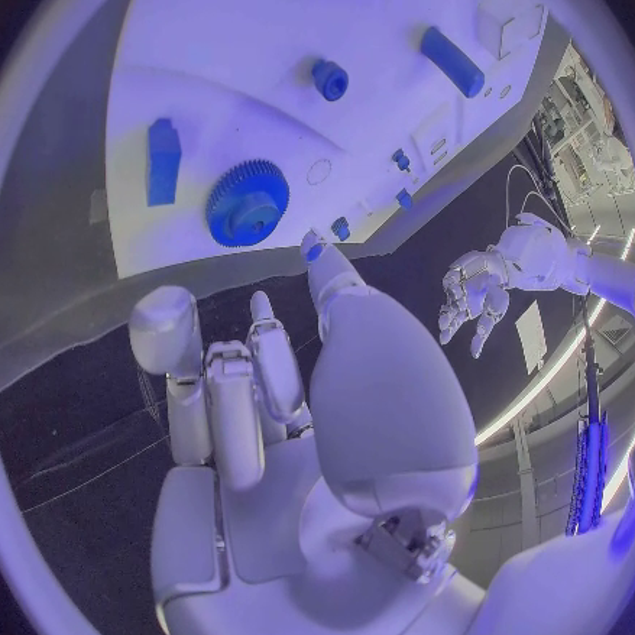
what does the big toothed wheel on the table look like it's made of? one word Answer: plastic
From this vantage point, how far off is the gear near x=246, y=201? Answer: ~10.6 cm
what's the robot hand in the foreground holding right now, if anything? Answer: nothing, it's empty
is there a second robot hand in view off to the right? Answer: yes, there is
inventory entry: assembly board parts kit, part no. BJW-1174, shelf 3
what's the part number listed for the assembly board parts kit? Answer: BJW-1174
